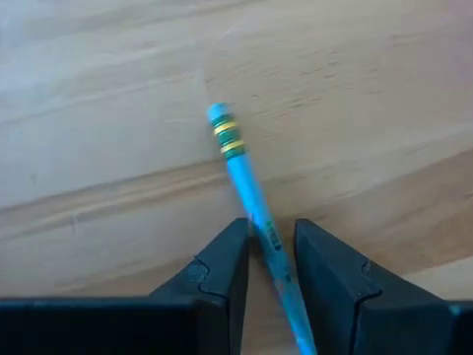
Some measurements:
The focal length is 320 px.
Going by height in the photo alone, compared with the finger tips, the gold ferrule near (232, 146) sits higher.
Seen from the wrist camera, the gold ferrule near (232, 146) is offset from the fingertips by 1.5 centimetres to the left.
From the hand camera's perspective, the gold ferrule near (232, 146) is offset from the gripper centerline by 3.0 centimetres up.
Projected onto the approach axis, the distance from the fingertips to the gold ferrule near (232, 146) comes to 0.5 centimetres.
